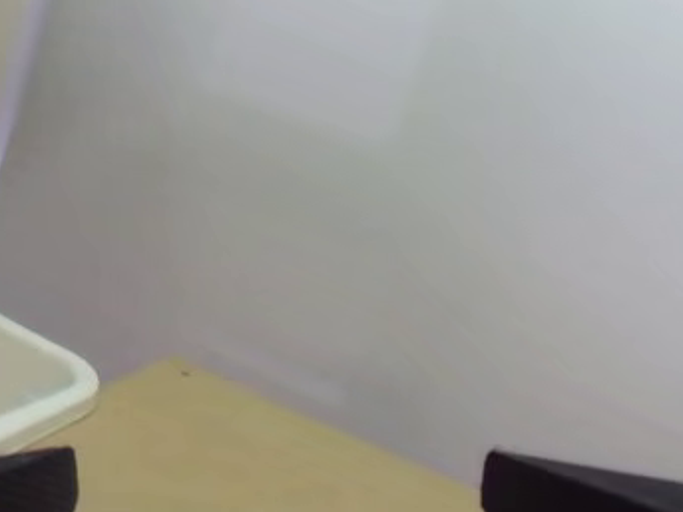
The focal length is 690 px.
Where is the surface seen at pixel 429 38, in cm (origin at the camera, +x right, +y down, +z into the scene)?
(8.9, -21.4, 65.3)

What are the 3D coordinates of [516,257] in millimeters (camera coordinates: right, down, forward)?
(170, 1, 654)

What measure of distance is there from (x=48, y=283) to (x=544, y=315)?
555 millimetres

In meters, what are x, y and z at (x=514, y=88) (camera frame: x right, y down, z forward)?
(0.169, -0.162, 0.640)

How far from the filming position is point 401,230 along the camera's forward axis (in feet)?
2.210

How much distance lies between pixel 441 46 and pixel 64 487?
626 millimetres

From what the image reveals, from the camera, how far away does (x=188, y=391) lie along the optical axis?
44.9 cm

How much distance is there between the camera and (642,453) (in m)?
0.638

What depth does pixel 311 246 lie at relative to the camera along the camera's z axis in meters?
0.692

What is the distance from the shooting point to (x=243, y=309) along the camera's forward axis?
2.336 ft

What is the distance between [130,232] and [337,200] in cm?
23.5

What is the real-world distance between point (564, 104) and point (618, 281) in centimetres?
17.8

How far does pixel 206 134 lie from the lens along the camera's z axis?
27.84 inches

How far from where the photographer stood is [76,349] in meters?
0.757

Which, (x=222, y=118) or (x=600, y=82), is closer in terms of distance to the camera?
(x=600, y=82)

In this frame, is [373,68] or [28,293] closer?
[373,68]

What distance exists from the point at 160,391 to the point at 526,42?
0.468 meters

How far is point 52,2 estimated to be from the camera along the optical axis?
2.410ft

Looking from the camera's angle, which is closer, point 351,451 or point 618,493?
point 618,493

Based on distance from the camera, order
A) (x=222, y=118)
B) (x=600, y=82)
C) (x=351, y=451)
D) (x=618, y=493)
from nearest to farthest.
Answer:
(x=618, y=493) → (x=351, y=451) → (x=600, y=82) → (x=222, y=118)

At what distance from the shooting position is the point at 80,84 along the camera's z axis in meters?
0.735

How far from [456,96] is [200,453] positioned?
1.412 ft

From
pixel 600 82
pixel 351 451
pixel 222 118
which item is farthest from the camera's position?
pixel 222 118
